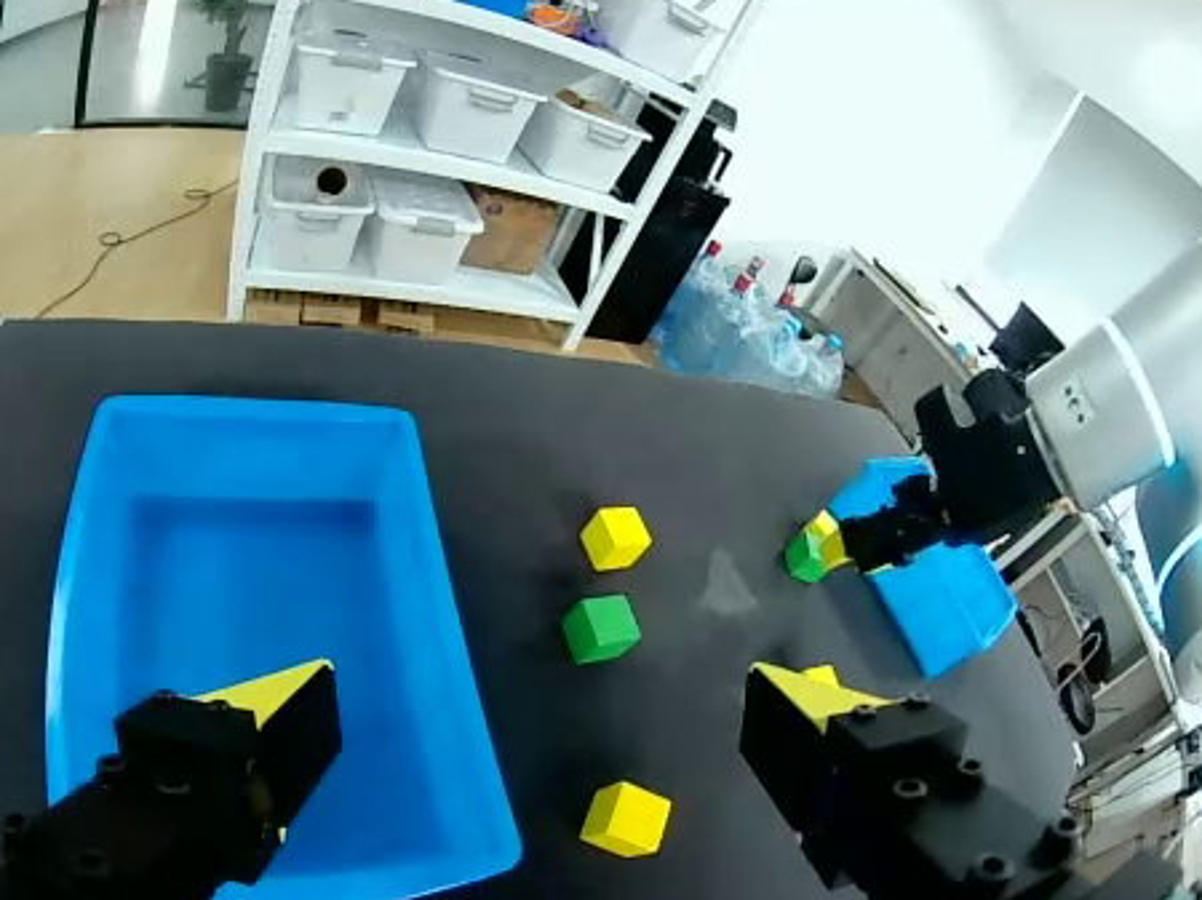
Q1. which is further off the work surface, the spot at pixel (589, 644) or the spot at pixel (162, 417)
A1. the spot at pixel (162, 417)

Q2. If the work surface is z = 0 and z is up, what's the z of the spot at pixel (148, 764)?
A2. 0.19 m

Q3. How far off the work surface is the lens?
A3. 0.27 m

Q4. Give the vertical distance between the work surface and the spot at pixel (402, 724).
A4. 0.00 m

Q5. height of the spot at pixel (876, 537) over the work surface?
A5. 0.11 m

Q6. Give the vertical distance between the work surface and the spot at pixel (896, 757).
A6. 0.23 m

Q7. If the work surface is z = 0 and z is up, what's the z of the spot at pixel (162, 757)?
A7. 0.19 m

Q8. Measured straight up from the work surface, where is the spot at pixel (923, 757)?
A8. 0.23 m

